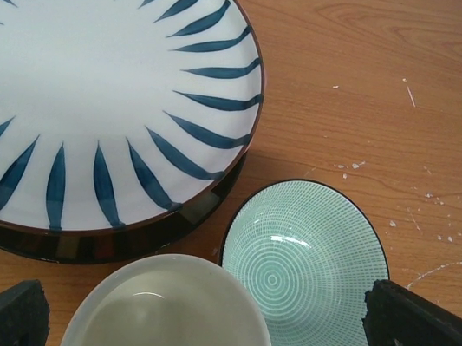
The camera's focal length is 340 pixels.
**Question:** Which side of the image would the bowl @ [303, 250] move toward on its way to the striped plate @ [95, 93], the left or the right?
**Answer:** Left.

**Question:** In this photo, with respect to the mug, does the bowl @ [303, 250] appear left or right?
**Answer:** Right.

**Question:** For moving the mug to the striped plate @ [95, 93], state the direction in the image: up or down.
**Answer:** Up.

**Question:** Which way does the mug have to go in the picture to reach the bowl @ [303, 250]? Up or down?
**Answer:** Up.

